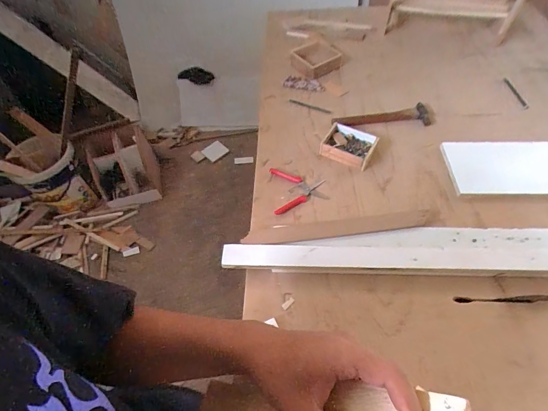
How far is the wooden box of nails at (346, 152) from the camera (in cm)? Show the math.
Edge pixels: (324, 137), (372, 155)
Actual span parallel to the image plane ≈ 14.9 cm
Span in the image = √((372 − 324)² + (155 − 137)²) = 51 px
Focal length ≈ 310 px
Depth = focal length × actual span / span in the image = 310 × 14.9 / 51 = 90.6 cm
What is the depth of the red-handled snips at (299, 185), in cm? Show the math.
Edge pixels: (274, 214), (326, 180)
Actual span parallel to the image plane ≈ 16.9 cm
Span in the image = √((326 − 274)² + (214 − 180)²) = 62 px
Depth = focal length × actual span / span in the image = 310 × 16.9 / 62 = 84.5 cm
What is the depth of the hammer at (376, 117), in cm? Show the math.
Edge pixels: (332, 118), (430, 117)
Actual span parallel to the image plane ≈ 31.1 cm
Span in the image = √((430 − 332)² + (118 − 117)²) = 98 px
Depth = focal length × actual span / span in the image = 310 × 31.1 / 98 = 98.4 cm
